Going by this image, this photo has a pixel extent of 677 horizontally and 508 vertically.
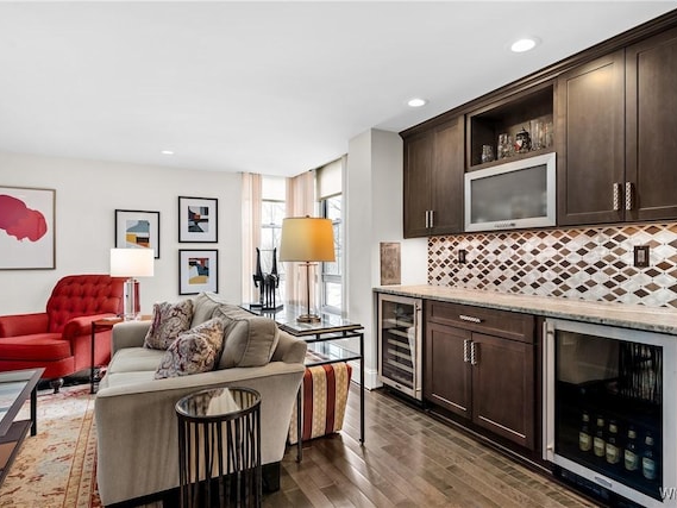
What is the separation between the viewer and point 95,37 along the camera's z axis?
2.27 metres

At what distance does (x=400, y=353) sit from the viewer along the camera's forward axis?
3.58 m

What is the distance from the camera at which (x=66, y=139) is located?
4.25 metres

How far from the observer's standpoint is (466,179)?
129 inches

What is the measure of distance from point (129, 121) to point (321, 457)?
326cm

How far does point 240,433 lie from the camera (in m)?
1.89

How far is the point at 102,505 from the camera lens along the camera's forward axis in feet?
5.96

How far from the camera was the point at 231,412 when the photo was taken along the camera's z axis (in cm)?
177

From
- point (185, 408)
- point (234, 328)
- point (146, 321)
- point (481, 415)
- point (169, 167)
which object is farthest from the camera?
point (169, 167)

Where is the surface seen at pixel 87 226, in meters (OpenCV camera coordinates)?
(-3.11, -0.34, 5.10)

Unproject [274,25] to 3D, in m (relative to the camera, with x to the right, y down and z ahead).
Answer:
(-0.34, -1.20, 2.14)

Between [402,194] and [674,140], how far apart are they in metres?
2.28

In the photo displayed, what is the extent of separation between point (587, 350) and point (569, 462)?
2.03ft

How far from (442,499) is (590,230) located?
192 cm

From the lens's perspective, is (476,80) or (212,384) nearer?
(212,384)

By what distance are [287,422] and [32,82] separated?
9.42 feet

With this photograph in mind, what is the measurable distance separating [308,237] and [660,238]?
7.15 ft

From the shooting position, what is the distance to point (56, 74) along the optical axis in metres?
2.73

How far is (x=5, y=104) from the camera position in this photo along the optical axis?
3260mm

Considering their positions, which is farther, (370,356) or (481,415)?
(370,356)

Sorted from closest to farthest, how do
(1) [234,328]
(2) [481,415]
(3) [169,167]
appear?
(1) [234,328] < (2) [481,415] < (3) [169,167]

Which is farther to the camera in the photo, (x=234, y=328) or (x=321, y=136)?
(x=321, y=136)

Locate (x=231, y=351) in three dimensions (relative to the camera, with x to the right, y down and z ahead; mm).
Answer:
(-558, 510, 2128)
